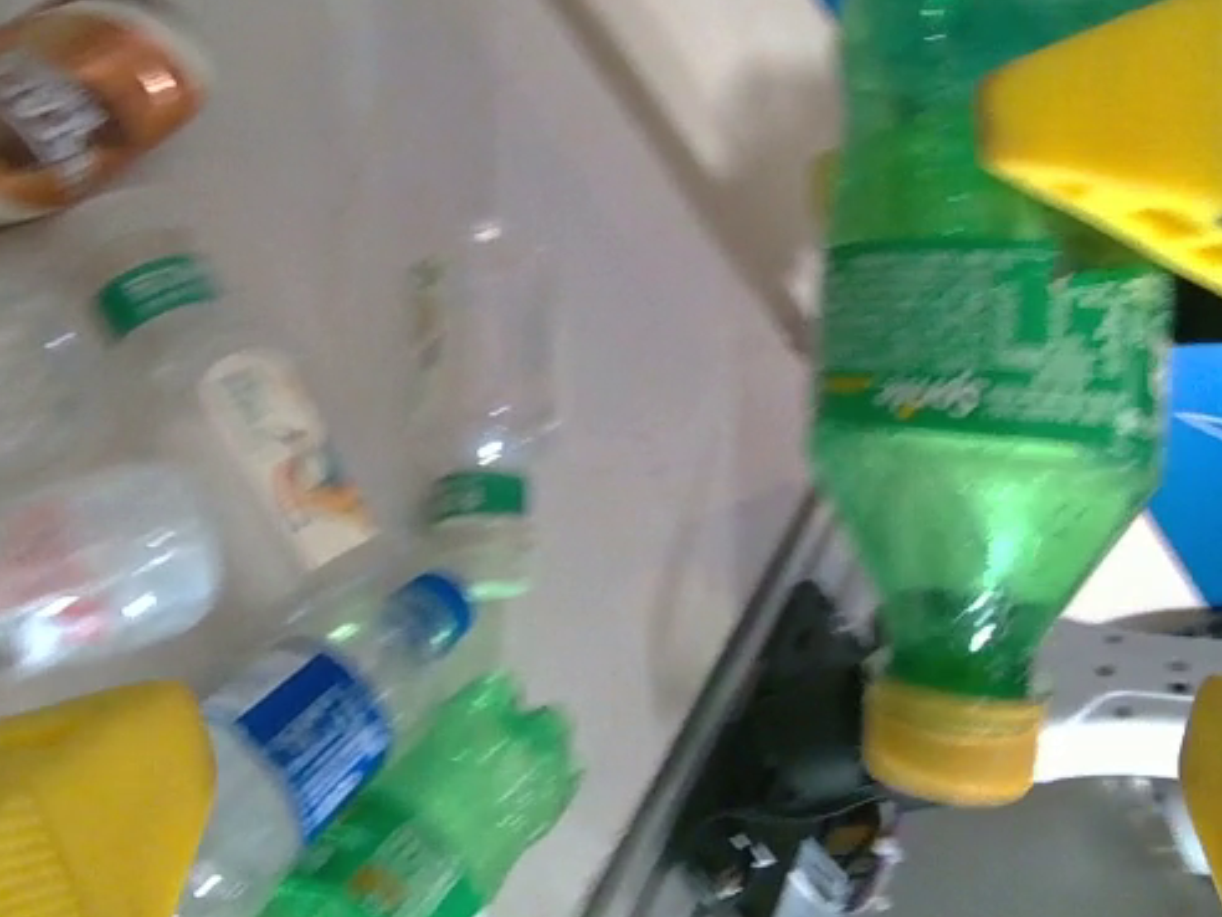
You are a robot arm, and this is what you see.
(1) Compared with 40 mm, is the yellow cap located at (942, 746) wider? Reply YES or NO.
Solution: NO.
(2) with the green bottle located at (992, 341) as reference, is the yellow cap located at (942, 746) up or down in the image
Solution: Down.
